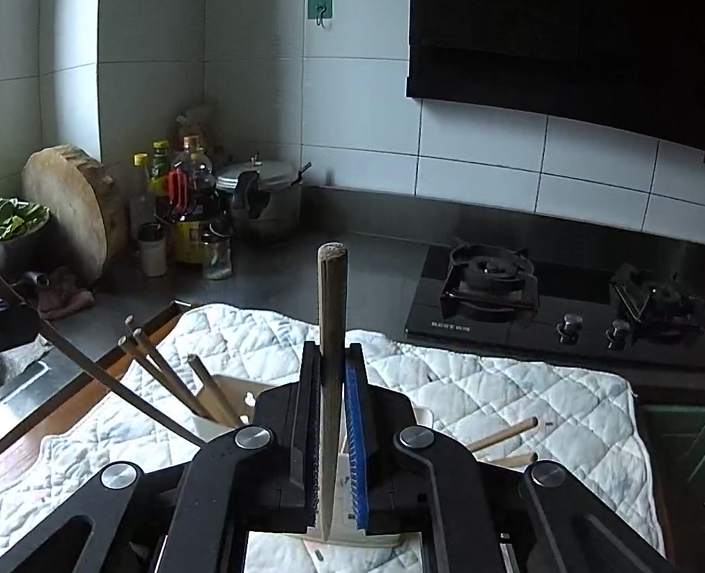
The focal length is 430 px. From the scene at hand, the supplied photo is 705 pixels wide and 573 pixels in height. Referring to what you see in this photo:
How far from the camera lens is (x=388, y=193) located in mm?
1114

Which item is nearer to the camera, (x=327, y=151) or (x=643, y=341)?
(x=643, y=341)

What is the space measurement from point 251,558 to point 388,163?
0.979 meters

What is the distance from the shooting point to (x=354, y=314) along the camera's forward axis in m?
0.795

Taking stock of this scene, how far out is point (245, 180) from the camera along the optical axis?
932 mm

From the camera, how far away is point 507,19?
0.788 m

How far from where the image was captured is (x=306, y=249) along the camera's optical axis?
1053 millimetres

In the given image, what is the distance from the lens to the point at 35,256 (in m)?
0.691

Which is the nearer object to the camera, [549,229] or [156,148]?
[156,148]

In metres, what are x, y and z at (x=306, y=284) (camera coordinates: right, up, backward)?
(-0.095, 0.003, -0.890)

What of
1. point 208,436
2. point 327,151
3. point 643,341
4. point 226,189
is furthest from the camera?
point 327,151

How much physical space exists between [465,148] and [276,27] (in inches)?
23.91

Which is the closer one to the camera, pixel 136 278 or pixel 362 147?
pixel 136 278

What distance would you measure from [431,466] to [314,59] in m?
1.147

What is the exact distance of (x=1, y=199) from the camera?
2.017ft

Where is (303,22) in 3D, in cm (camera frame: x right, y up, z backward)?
(-12.4, 70.0, -98.5)

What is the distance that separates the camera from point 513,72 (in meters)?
0.851

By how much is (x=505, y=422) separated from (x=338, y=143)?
85.2 centimetres

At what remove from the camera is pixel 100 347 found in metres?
0.626

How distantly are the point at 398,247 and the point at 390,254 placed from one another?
5.6 centimetres

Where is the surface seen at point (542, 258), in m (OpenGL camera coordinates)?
(0.506, 0.067, -1.063)

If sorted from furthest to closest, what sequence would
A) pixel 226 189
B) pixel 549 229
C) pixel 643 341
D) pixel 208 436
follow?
pixel 549 229
pixel 226 189
pixel 643 341
pixel 208 436

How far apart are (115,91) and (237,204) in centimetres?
40.9
